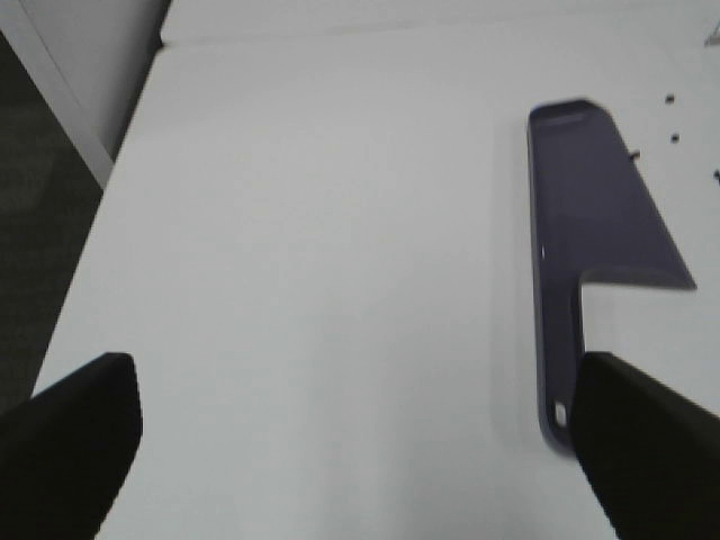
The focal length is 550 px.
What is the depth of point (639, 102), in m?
0.54
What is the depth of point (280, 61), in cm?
61.8
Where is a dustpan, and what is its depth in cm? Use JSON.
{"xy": [592, 214], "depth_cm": 46.1}
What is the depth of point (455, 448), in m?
0.36
